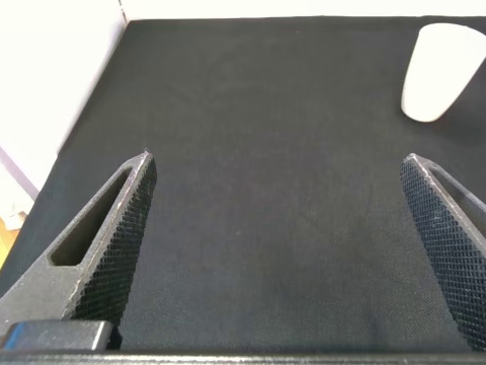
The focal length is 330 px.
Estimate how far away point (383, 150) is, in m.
0.409
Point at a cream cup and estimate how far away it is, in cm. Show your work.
Position in the image: (441, 70)
Edges: (413, 53), (464, 87)
Span in the image = √((464 - 413)² + (87 - 53)²) = 61 px
Real span ≈ 7.3 cm
Distance = focal length · real span / span in the image = 330 · 7.3 / 61 = 39.5 cm
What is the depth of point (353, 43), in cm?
58.0
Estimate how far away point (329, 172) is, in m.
0.388
